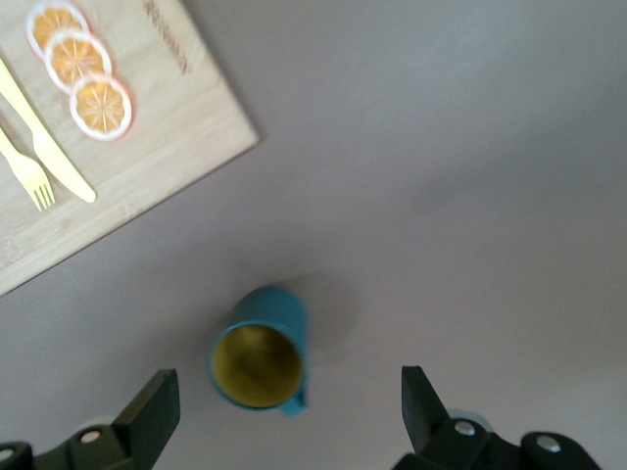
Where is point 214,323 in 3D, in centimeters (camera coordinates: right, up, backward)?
(-10.8, -9.2, -40.2)

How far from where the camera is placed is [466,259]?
15.05 inches

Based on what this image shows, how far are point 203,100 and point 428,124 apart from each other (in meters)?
0.211

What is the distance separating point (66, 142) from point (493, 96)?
1.320ft

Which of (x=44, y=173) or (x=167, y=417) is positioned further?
(x=44, y=173)

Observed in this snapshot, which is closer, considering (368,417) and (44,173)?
(44,173)

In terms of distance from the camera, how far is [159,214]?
381 millimetres

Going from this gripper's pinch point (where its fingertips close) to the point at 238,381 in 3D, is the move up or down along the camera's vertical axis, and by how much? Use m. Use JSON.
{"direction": "down", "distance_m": 0.070}

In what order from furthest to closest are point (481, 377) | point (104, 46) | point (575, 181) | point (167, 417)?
point (481, 377) → point (575, 181) → point (104, 46) → point (167, 417)

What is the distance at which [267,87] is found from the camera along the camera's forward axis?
1.174ft

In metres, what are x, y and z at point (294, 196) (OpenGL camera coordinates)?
(-0.021, 0.040, -0.376)

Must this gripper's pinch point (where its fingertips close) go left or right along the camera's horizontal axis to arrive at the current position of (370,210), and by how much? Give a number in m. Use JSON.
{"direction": "right", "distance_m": 0.065}

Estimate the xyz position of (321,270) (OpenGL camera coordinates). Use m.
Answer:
(0.006, -0.035, -0.389)

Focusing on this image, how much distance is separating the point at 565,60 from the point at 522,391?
335 millimetres

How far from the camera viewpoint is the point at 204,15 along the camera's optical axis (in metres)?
0.348

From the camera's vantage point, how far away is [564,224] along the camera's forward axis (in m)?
0.373

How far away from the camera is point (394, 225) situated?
1.241 ft

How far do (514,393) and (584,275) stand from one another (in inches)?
5.67

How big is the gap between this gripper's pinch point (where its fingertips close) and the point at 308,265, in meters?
0.226

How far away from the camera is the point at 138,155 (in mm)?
354

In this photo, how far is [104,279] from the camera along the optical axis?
395 millimetres

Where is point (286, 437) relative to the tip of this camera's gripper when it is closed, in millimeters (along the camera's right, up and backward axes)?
(-22, -166, -260)

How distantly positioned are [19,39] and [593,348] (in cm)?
62.9

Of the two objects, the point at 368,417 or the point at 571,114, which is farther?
the point at 368,417

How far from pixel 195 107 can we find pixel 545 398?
0.467 meters

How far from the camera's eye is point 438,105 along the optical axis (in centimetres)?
35.6

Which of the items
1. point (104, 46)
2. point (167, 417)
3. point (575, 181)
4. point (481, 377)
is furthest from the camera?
point (481, 377)
